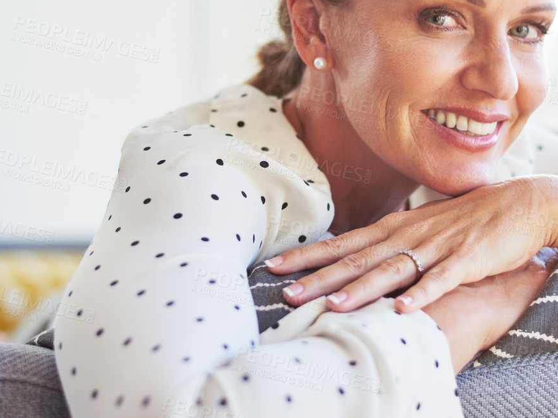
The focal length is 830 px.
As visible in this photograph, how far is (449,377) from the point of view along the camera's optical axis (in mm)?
807

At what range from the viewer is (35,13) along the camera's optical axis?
12.4ft

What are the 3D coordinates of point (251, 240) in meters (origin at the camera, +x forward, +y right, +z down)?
(0.97, -0.03, 0.04)

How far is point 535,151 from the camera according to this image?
155 centimetres

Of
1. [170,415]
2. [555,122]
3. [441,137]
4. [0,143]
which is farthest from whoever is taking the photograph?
[0,143]

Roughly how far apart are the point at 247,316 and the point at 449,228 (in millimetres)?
332

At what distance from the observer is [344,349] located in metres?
0.78

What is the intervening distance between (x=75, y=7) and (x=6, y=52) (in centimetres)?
40

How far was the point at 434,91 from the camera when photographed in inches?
45.1

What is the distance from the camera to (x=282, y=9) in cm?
142

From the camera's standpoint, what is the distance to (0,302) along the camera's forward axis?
251 centimetres

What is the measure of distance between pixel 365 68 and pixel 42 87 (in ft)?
9.53

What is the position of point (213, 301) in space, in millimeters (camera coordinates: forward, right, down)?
(783, -61, 86)

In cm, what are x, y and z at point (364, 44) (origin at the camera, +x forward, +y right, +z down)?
(120, 12, -24)

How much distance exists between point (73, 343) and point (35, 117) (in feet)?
10.6

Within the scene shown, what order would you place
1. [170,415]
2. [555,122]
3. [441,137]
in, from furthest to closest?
1. [555,122]
2. [441,137]
3. [170,415]

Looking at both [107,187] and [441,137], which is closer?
[441,137]

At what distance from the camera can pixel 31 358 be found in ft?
2.66

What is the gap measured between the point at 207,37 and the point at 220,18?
0.12m

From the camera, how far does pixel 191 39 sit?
4.16 m

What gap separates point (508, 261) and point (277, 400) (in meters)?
0.41

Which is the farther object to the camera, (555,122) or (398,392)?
(555,122)

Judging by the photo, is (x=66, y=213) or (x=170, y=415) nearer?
(x=170, y=415)
